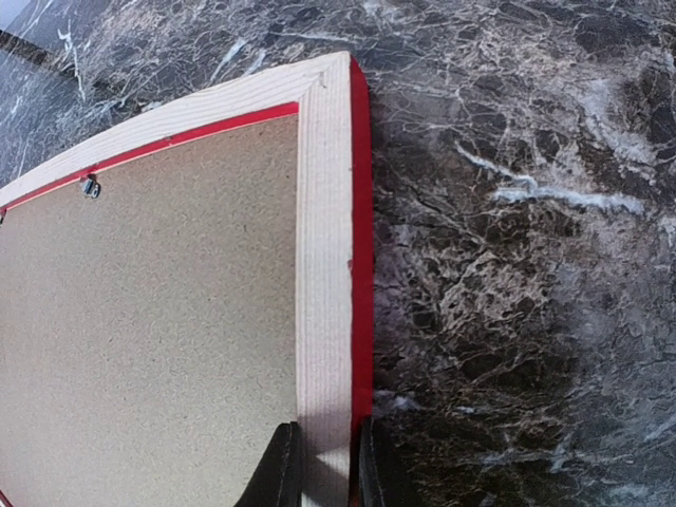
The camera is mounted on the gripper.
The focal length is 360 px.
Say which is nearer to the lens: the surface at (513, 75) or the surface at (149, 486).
the surface at (513, 75)
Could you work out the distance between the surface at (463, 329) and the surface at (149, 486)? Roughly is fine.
153 mm
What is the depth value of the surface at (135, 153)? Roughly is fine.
141 mm
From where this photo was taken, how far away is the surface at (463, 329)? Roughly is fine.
96 mm
